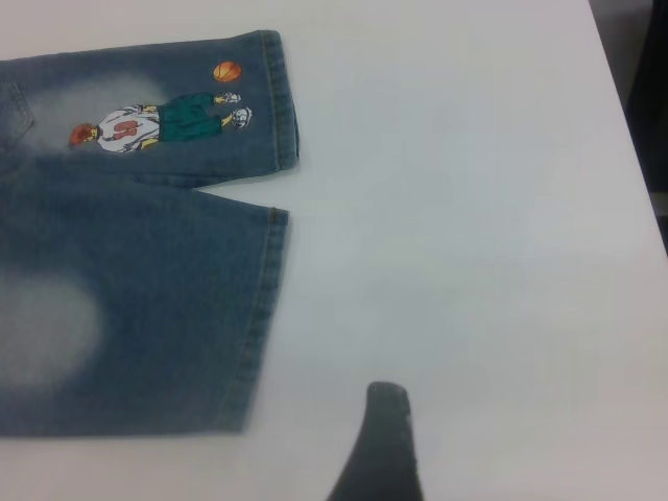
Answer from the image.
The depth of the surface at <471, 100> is 604 mm.
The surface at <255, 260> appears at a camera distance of 520 mm.
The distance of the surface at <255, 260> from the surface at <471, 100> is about 261 mm.
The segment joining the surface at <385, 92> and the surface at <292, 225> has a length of 179 mm.
